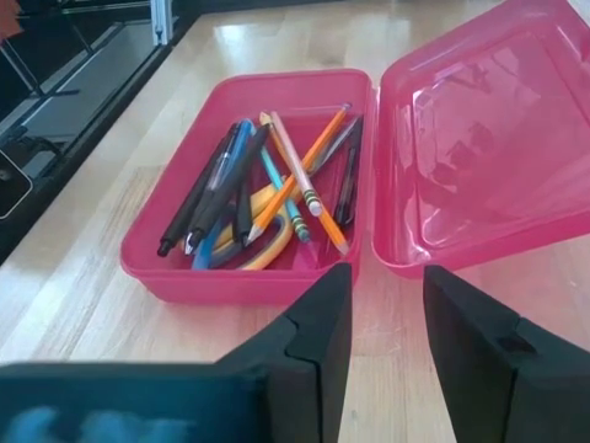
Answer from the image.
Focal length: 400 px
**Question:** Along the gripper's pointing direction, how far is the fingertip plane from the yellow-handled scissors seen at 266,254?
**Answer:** 4.9 inches

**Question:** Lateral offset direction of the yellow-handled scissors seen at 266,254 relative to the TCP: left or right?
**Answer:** left

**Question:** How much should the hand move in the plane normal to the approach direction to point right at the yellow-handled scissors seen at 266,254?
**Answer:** left 2.5 inches and down 1.9 inches

